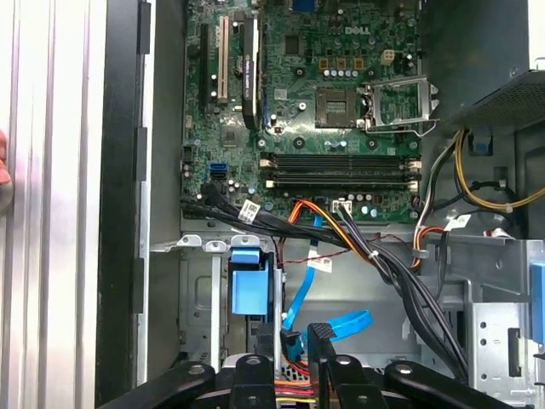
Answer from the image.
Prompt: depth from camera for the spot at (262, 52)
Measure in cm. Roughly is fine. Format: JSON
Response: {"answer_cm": 29}

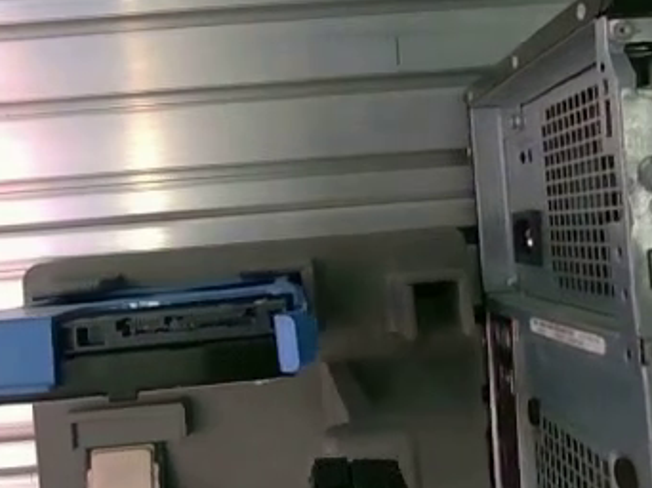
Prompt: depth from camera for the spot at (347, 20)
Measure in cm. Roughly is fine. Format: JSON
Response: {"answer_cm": 38}

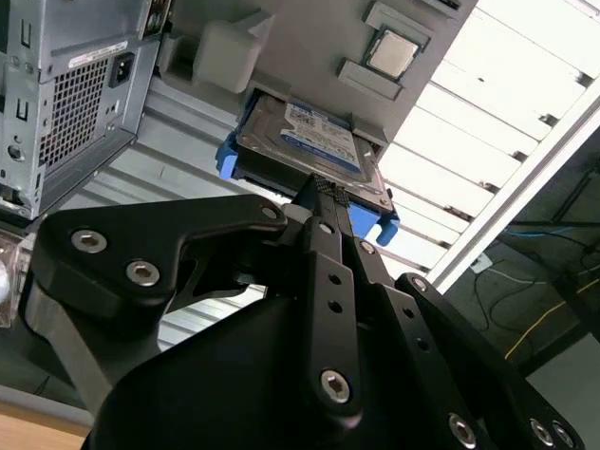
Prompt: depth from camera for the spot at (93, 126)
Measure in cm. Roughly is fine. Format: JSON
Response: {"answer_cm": 30}

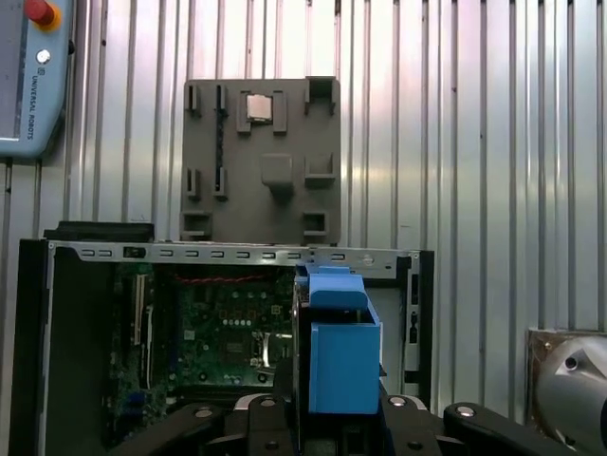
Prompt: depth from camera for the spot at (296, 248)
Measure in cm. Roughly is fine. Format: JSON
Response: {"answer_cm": 32}

